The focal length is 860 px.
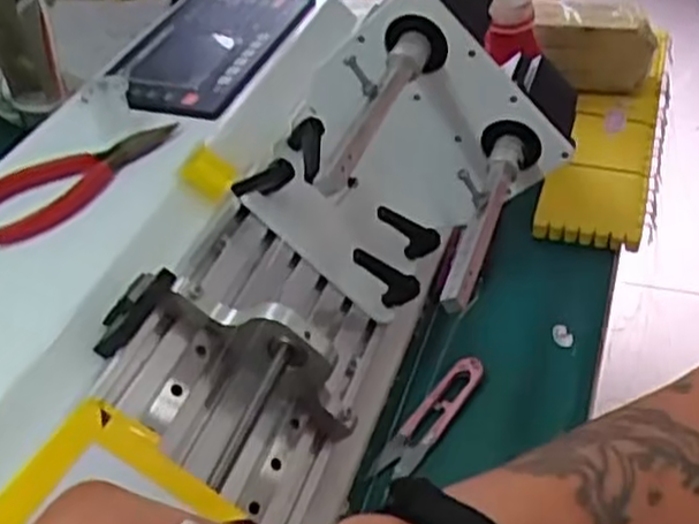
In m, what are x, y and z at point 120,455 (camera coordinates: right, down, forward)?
(-0.088, 0.075, 0.346)

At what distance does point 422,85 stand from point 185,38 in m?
0.202

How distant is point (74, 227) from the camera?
0.489 metres

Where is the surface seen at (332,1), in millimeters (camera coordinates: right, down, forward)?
(-12, -193, 642)

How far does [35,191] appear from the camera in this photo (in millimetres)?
507

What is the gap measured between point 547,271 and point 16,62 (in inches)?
16.09

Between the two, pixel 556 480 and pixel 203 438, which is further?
pixel 203 438

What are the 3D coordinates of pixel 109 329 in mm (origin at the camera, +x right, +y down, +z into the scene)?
(-110, 32, 414)

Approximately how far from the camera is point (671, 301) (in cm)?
169.6

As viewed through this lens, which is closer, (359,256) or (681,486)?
(681,486)

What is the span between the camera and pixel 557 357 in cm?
55.0

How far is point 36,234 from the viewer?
18.78 inches

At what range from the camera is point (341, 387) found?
1.616 ft

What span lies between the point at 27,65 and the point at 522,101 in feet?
1.194

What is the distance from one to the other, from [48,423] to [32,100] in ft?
1.127

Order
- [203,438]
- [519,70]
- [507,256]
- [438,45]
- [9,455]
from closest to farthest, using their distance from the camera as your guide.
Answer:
[9,455], [203,438], [438,45], [519,70], [507,256]

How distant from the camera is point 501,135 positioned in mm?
517

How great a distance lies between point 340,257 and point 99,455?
20.2cm

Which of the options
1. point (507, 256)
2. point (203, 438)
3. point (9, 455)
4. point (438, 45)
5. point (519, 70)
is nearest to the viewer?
point (9, 455)

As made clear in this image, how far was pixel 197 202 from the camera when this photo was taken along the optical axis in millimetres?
497

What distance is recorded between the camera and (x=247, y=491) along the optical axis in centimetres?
41.8

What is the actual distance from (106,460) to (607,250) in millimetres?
411

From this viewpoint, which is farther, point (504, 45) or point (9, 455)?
point (504, 45)
